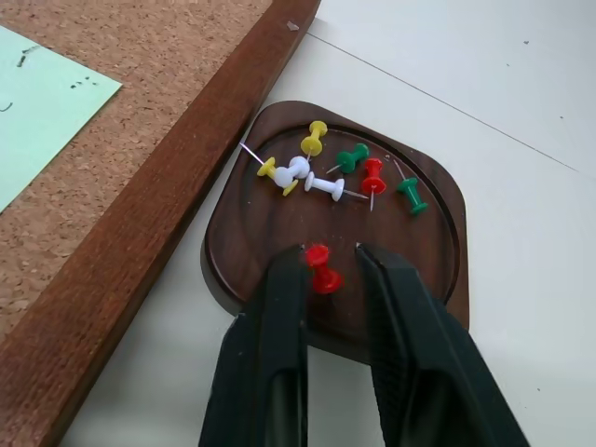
> How much distance separates the camera from the tray near x=428, y=250 (centimetres)? Tell me briefly.
Depth: 13.4 cm.
> From the viewpoint of this shot, is the red pushpin near x=322, y=266 under 5 cm away? Answer yes or no.
no
> Of the point at x=22, y=403 and the point at x=587, y=186, is the latter farther from the camera? Answer yes or no.
yes
> How far away does the point at x=317, y=126 sit from the point where this was shot (centimetres)? Tell me briefly.
13.9 cm.
> Looking at this photo, what's the depth of the point at x=332, y=27 (centimetres)? Tell me briefly.
19.7 cm, roughly.
